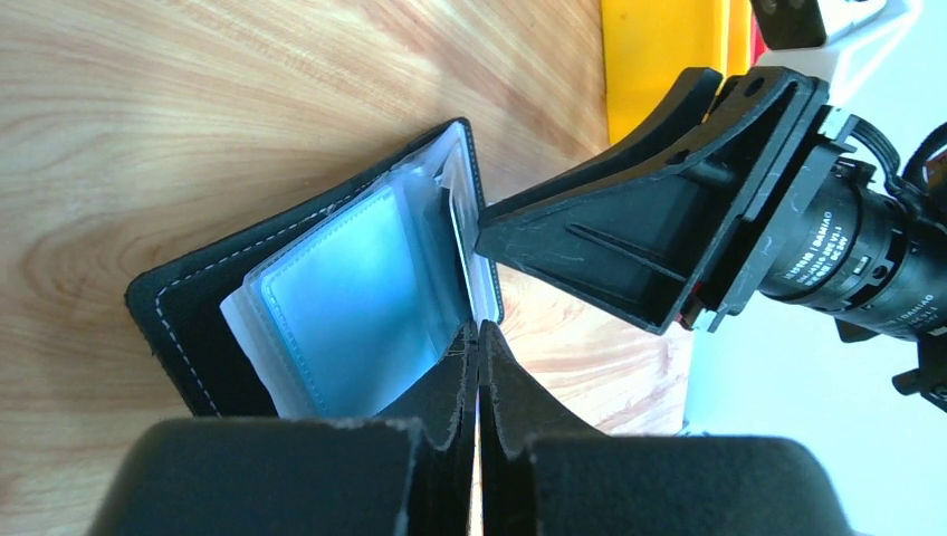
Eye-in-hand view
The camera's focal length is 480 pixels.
If this photo were mirrored side-to-side, on which side of centre would the card holder at (175, 295) be: right or left?
Right
Suppose a toy car drives from the yellow bin at (666, 36) straight to the photo's left side. Does it have to cross the middle of the photo?
Yes
Does the part of the card holder at (175, 295) fall inside the left half of the frame?
Yes
